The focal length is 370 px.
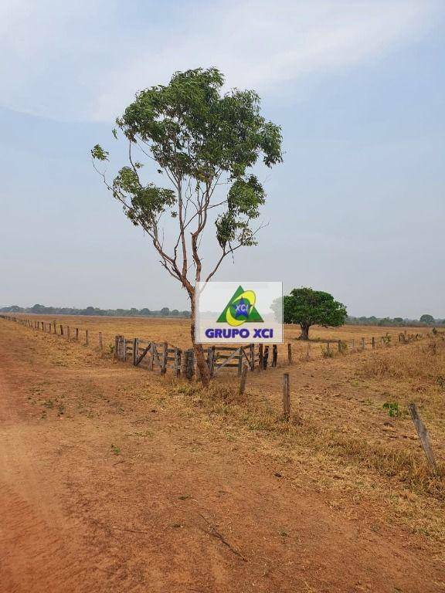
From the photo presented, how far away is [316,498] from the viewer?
6609 millimetres

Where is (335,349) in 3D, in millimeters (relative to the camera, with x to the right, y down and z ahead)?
(10396, 4861, 34312)

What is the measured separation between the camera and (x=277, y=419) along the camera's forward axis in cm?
1120

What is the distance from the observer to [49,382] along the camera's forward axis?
15914mm

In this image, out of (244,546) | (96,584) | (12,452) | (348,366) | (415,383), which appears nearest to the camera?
(96,584)

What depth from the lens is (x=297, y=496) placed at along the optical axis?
664 centimetres

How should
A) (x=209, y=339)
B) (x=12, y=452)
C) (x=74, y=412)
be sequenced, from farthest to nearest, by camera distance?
(x=209, y=339), (x=74, y=412), (x=12, y=452)

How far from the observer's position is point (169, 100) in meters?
15.5

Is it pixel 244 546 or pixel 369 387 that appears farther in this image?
pixel 369 387

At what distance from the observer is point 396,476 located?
761cm

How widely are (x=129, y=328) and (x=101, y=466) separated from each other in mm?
64975

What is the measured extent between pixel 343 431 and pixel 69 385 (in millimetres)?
10942

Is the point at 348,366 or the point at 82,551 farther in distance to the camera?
the point at 348,366

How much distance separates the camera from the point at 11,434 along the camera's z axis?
930cm

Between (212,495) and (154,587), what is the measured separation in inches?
94.7

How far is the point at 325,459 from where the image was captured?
830 centimetres

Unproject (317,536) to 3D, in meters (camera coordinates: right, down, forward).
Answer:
(1.38, 3.49, 5.43)

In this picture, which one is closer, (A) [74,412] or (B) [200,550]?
(B) [200,550]

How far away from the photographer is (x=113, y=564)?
4.56m

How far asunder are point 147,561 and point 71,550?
1.03 metres

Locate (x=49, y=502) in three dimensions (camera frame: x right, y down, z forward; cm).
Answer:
(-279, 332, 602)

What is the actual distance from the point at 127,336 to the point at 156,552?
160ft

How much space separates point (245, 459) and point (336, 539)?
3.14m
